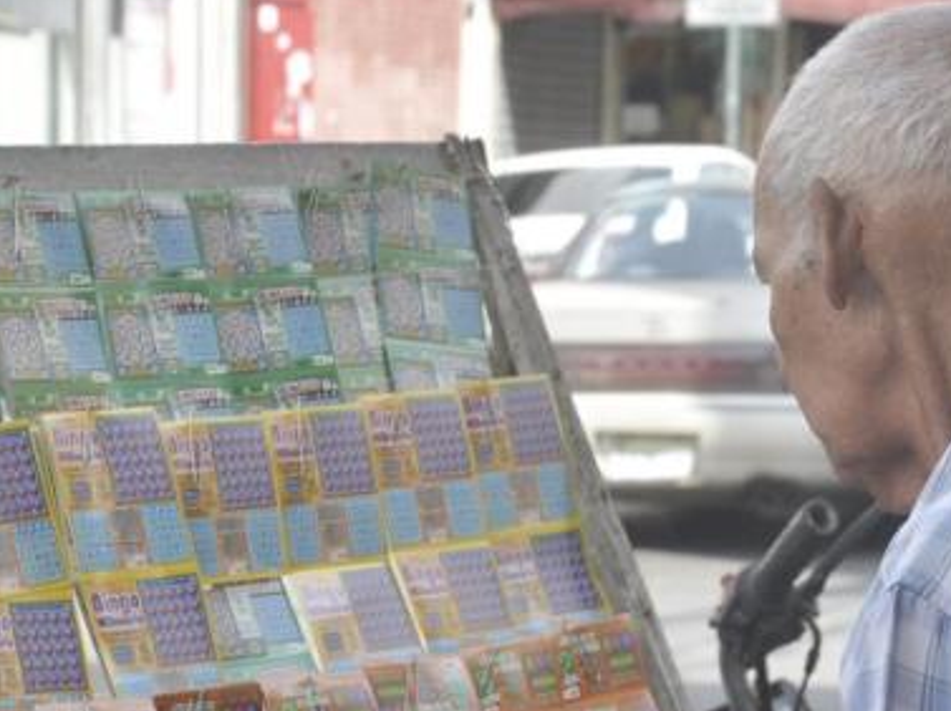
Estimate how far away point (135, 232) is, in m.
3.209
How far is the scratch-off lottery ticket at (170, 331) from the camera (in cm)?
319.9
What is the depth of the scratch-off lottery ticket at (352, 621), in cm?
324.6
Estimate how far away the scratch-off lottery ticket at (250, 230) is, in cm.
331.4
